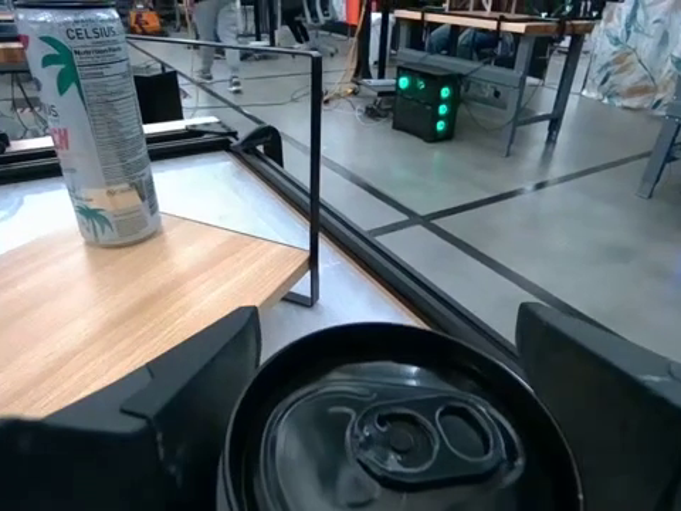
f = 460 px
Operator: depth of the spot at pixel (151, 383)
[centimeters]
Robot: Roughly 6.8 cm.
Operator: Depth estimate for the spot at pixel (253, 213), please. [centimeters]
Robot: Roughly 48.2 cm.
Operator: Answer this for the image: the spot at pixel (427, 158) closer to the camera than the spot at pixel (117, 383)? Yes or no?
Robot: No.
Operator: 300 cm — is the spot at pixel (491, 253) closer than that to the camera? Yes or no?
Robot: Yes.
Operator: Depth check: is the spot at pixel (524, 44) in front of the spot at pixel (97, 199) from the camera's point of view? Yes or no?
Robot: No.
Operator: Measure how far the spot at pixel (491, 253) and the spot at pixel (524, 44) are from each other. [centimeters]
Robot: Roughly 178.8 cm.
